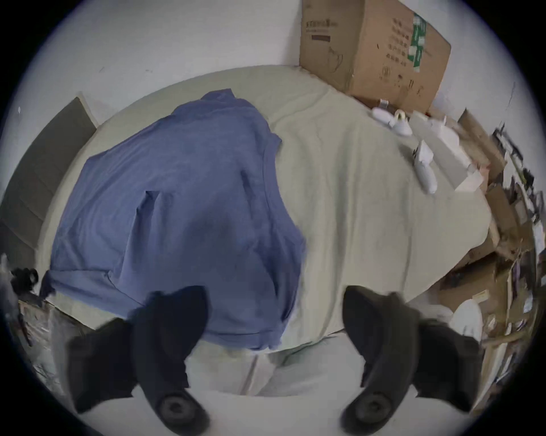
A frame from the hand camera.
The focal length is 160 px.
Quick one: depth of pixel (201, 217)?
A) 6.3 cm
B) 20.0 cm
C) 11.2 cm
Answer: B)
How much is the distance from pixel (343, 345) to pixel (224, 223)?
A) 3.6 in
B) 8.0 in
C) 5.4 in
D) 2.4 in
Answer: B)
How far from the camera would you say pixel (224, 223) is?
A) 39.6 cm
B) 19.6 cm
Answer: B)
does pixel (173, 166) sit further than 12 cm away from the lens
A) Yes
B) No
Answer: A)
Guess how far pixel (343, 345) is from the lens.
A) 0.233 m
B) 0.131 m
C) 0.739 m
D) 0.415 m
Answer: B)
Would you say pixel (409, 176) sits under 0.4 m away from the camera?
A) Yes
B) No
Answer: A)
